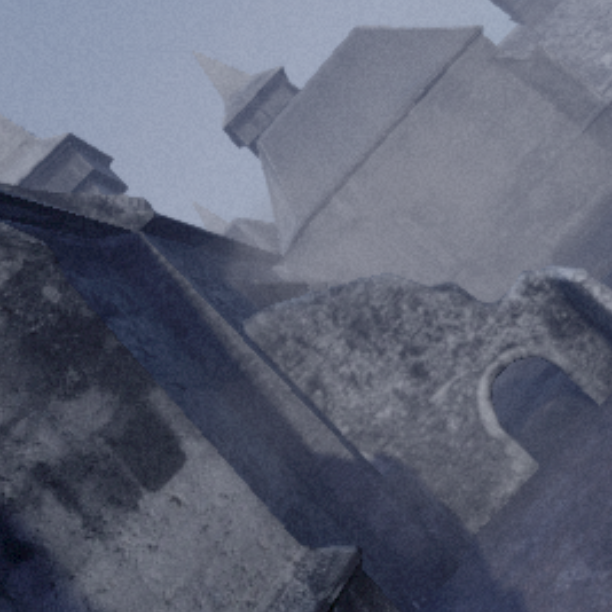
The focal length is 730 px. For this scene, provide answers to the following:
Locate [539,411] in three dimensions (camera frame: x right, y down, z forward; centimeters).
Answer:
(416, 171, 1415)

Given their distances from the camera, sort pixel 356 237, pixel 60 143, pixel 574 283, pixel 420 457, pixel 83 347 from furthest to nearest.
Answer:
pixel 356 237 > pixel 60 143 > pixel 420 457 > pixel 574 283 > pixel 83 347

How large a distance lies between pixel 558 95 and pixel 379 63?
7220 millimetres

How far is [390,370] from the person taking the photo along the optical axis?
12.1 metres

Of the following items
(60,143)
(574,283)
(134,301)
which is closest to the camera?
(574,283)

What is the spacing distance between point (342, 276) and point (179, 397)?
61.0ft

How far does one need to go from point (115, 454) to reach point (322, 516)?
283 inches

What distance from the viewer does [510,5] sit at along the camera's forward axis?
42.3 m

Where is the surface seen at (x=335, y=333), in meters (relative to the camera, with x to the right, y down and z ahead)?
(0.45, 0.33, 12.21)

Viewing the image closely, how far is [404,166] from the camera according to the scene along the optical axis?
27.6 metres

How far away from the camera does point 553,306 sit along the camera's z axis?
11.6 metres

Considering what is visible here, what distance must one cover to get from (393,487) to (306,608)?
312 inches

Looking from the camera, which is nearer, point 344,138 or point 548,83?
point 548,83

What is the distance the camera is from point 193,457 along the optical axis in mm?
4443

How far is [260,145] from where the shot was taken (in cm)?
3181

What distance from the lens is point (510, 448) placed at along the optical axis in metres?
11.9

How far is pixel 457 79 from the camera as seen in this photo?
1052 inches

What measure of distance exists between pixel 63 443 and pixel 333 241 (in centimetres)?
2492

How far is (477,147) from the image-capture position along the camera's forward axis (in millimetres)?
26928

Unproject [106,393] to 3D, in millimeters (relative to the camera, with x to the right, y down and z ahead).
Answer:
(-1157, 459, 4377)

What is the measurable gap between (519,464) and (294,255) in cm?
1923

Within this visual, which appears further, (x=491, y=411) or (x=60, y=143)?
(x=60, y=143)

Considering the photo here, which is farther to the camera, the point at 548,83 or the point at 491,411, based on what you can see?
the point at 548,83
